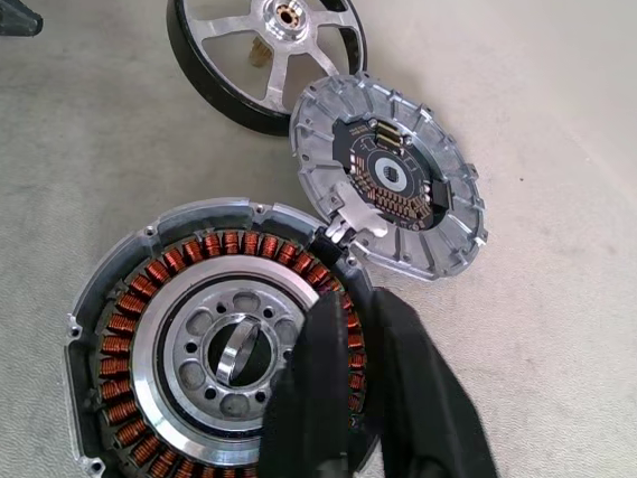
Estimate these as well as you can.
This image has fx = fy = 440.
[request] Find the distance between the surface at (85,78) and the camera.
[reply] 17.4 cm
[request] Find the distance between the surface at (28,112) and the camera.
[reply] 16.3 cm
[request] Find the distance between the surface at (506,141) and the camera.
[reply] 21.9 cm
[request] Find the distance between the surface at (612,200) and the camera.
[reply] 22.1 cm
[request] Find the distance between the surface at (504,45) and the camera.
[reply] 24.9 cm
